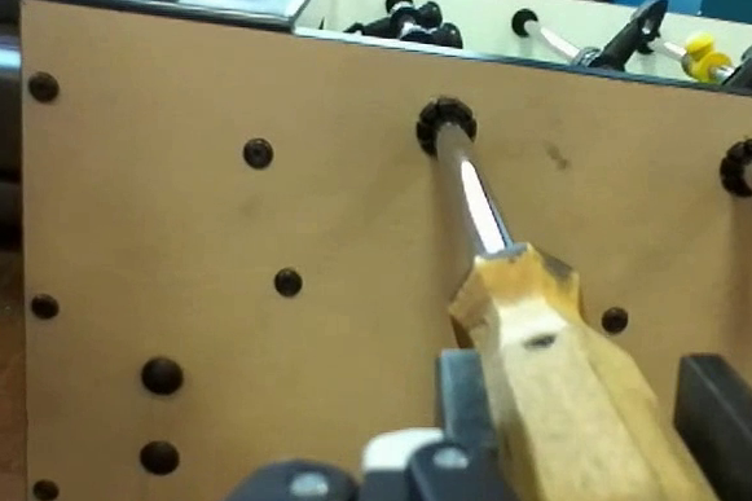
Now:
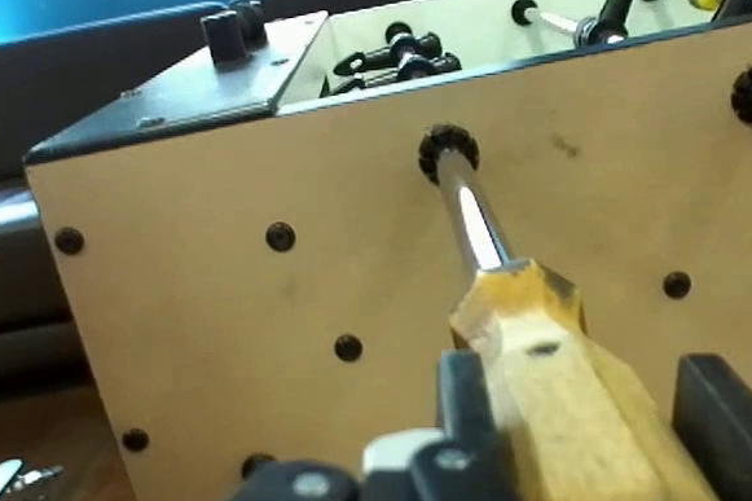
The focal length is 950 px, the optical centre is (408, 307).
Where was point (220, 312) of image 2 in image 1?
[174, 207]
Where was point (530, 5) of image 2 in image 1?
[531, 19]
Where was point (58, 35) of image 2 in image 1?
out of view
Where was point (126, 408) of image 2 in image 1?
[44, 272]
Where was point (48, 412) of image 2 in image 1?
out of view
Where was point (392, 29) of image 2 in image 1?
out of view
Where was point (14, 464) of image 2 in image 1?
out of view
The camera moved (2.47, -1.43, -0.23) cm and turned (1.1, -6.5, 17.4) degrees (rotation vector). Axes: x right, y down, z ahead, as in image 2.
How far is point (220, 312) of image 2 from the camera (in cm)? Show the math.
In image 1: (174, 207)
Lens distortion: small
With the camera's turn undone = (174, 207) rotated by (-1.1, 6.5, -17.4) degrees = (268, 284)
Shift in x = 268 - 220 = 48 px
Pixels from centre = 268 - 408 = -140 px
Depth = (focal length · move right - pixels from centre · move ahead) / shift = (950 · 2.47 - (-140) · (-0.23)) / 48 = (2346.5 - 32.2) / 48 = 2314.3 / 48 = 48.2 cm
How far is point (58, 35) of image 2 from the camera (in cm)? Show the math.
In image 1: out of view, so can't triangulate
Depth by eye ≈ 284.9 cm
